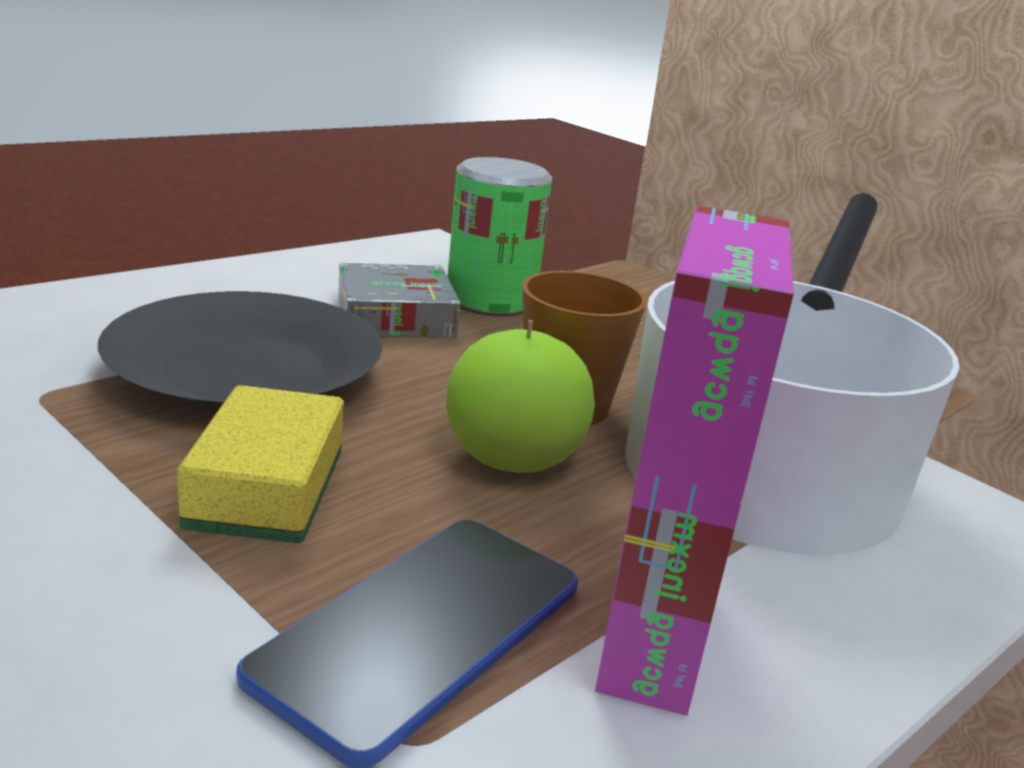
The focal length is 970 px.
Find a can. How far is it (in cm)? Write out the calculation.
Position in the image: (497, 232)
Edges: (491, 315), (505, 158)
Size in pixels = sqrt((505 - 491)**2 + (315 - 158)**2) = 158 px
Real size ~ 12.3 cm
Distance from the camera = focal length * real size / size in pixels = 970 * 12.3 / 158 = 75.5 cm
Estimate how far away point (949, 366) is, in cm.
52.8
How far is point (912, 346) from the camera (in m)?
0.574
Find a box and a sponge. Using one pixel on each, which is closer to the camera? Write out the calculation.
Box: pixel (400, 299), depth ~ 69.8 cm
Sponge: pixel (261, 465), depth ~ 46.3 cm
Depths: 46.3 < 69.8
Answer: sponge
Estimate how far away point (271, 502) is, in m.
0.458
